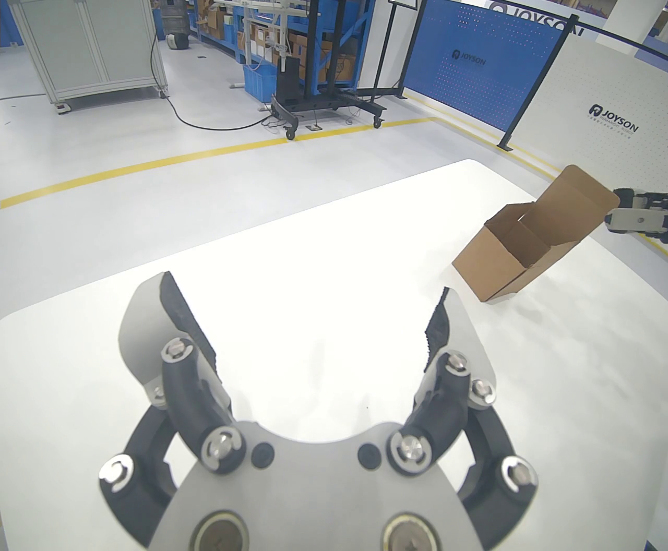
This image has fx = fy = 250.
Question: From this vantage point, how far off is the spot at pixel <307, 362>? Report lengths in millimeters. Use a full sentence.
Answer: The distance from the camera to the spot at pixel <307, 362> is 260 millimeters.

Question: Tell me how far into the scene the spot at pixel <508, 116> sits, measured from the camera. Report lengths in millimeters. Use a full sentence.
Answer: The range from the camera to the spot at pixel <508, 116> is 2431 millimeters.

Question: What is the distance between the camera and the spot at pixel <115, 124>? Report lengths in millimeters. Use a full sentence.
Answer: The camera is separated from the spot at pixel <115, 124> by 1834 millimeters.

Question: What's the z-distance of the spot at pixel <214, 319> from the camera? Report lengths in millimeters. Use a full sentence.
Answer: The spot at pixel <214, 319> sits 270 millimeters from the camera.

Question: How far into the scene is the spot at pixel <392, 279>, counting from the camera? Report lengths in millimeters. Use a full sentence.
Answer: The camera is separated from the spot at pixel <392, 279> by 359 millimeters.

